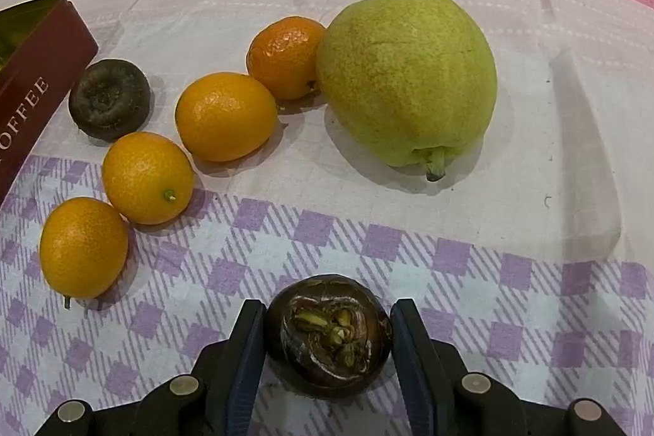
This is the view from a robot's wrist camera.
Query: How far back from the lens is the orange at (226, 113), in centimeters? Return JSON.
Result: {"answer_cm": 13.8}
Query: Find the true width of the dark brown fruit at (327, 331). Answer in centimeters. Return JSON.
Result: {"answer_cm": 3.7}
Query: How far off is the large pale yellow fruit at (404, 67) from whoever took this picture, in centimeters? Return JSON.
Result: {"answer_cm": 10.8}
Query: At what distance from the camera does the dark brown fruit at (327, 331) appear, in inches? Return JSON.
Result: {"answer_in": 4.2}
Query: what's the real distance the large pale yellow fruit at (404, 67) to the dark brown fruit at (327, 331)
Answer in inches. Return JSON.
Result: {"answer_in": 3.1}
